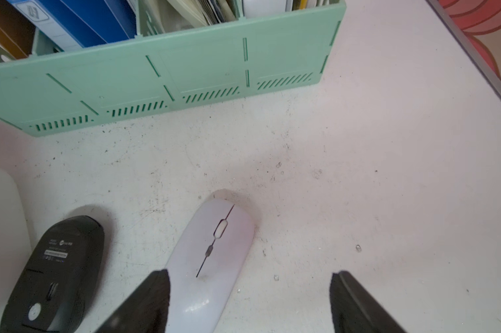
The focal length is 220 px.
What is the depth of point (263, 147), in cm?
23.5
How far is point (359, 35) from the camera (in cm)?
28.0
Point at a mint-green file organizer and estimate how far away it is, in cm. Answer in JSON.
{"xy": [50, 93], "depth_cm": 19.7}
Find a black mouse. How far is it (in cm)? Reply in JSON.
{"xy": [54, 288], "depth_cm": 17.4}
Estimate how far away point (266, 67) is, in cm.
21.9
